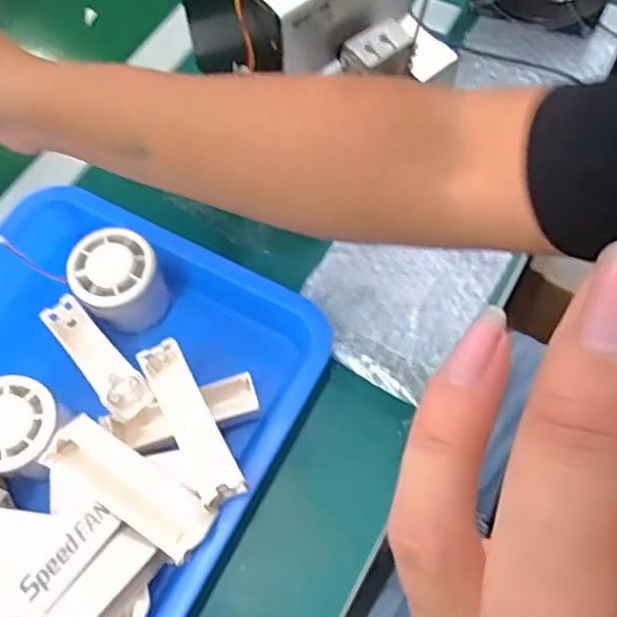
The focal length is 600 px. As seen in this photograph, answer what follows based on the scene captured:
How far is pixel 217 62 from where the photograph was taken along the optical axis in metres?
0.532

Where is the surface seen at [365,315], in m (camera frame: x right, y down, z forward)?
(0.042, 0.005, 0.444)

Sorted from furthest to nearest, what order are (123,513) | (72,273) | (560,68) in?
1. (560,68)
2. (72,273)
3. (123,513)

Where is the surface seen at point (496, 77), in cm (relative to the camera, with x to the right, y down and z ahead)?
(16.5, -20.2, 52.7)

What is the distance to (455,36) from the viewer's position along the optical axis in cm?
53.7

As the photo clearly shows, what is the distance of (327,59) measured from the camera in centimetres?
44.2

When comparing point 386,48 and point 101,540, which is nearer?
point 101,540

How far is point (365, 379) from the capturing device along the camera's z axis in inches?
16.86

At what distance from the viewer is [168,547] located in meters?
0.348

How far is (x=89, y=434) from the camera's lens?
1.169ft

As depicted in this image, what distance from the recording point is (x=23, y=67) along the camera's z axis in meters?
0.313

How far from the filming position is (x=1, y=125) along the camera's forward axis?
1.076ft

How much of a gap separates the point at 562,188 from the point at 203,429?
0.236 meters

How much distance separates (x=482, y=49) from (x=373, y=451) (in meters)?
0.370

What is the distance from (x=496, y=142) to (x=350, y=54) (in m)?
0.181

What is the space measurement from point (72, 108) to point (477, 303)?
0.971ft

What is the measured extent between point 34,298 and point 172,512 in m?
0.231

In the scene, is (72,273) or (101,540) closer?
(101,540)

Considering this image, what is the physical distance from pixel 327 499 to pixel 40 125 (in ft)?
0.942

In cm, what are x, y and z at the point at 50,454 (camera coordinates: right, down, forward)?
(-15.1, 8.6, 35.2)

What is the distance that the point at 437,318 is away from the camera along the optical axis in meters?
0.443

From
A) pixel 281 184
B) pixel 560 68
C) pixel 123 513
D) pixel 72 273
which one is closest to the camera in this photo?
pixel 281 184

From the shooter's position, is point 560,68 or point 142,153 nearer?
point 142,153
